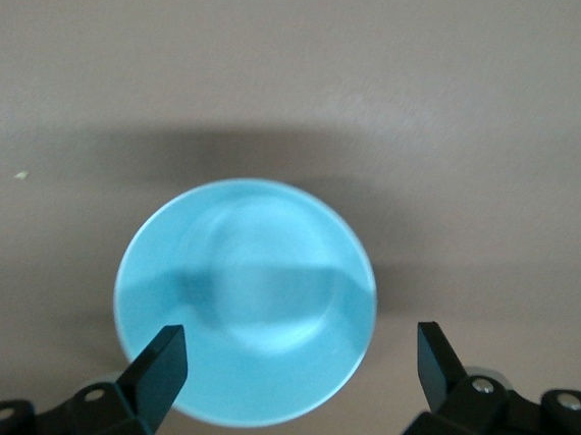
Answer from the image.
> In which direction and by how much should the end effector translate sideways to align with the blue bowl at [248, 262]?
Left by 3.5 cm.
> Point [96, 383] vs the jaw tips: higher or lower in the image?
Lower.
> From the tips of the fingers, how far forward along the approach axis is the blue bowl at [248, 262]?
Around 6.7 cm.
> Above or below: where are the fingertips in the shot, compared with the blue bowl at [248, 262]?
Below.
